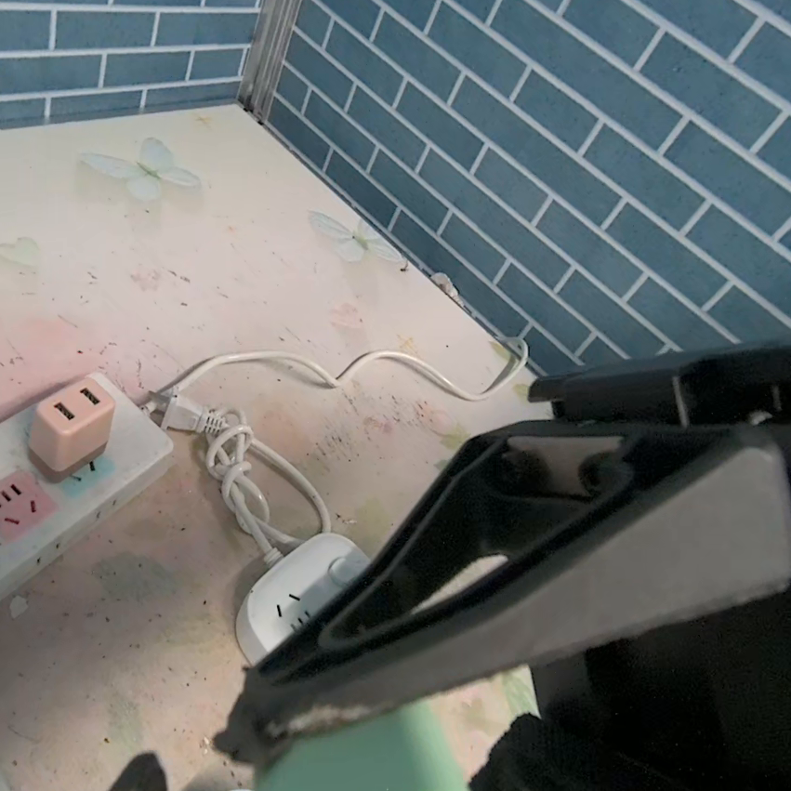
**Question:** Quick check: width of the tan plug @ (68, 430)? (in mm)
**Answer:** Approximately 51 millimeters.

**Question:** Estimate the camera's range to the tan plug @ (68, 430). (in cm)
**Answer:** The camera is 34.4 centimeters from the tan plug @ (68, 430).

